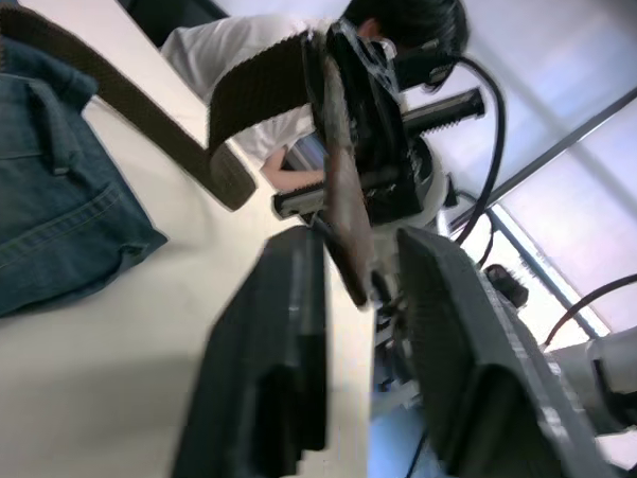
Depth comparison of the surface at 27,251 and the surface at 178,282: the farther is the surface at 178,282.
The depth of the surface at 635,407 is 27.4 cm.
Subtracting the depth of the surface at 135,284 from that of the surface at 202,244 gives 8.6 cm.
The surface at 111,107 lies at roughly 33.8 cm from the camera.
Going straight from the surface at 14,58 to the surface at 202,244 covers 17.1 cm.
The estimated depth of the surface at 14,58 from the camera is 26.6 cm.
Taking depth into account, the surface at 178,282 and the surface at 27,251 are 10.0 cm apart.
